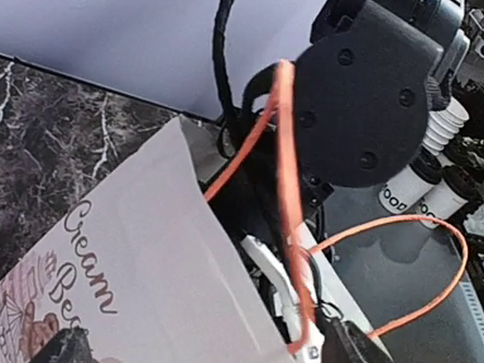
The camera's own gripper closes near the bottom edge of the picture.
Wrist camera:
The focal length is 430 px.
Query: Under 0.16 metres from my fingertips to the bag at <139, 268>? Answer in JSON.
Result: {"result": true}
